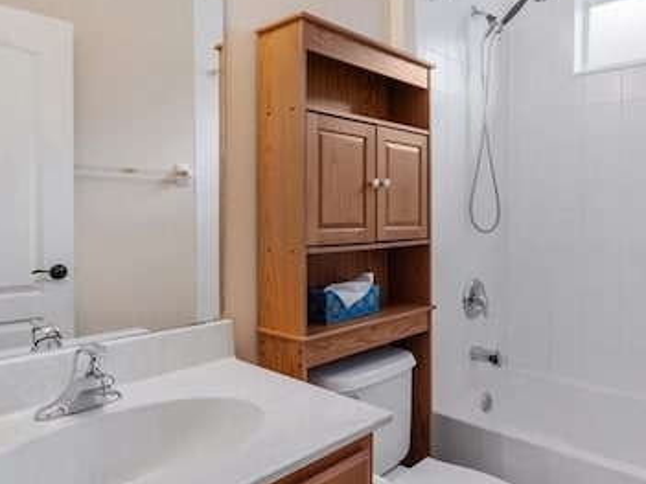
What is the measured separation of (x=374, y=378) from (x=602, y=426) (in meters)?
1.23

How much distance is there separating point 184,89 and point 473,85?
1364 mm

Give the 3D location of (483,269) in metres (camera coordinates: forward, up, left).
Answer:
(2.24, -0.12, -0.74)

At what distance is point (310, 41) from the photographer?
1.33 meters

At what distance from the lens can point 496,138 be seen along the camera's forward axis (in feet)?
7.67

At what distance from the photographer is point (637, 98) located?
1978mm

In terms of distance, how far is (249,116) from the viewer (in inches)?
55.6

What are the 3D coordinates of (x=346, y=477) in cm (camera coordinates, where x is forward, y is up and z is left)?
(93, -42, -5)

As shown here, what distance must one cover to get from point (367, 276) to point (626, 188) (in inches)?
50.7

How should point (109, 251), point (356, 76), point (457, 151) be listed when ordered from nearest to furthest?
point (109, 251)
point (356, 76)
point (457, 151)

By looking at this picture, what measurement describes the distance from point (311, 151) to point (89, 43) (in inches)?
21.0

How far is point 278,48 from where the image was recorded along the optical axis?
136 cm

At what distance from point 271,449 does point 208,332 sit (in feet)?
1.75

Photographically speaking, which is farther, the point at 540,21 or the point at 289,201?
the point at 540,21

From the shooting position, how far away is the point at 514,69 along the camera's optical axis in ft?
7.82

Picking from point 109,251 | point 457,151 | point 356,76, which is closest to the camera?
point 109,251

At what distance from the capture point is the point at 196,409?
1108 millimetres

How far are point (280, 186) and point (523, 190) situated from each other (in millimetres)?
1496

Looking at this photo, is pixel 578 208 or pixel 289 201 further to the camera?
pixel 578 208

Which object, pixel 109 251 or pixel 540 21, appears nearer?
pixel 109 251

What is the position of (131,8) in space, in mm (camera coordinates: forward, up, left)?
(1218, 530, 422)

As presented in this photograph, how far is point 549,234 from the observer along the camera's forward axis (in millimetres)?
2287

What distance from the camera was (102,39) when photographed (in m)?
1.18
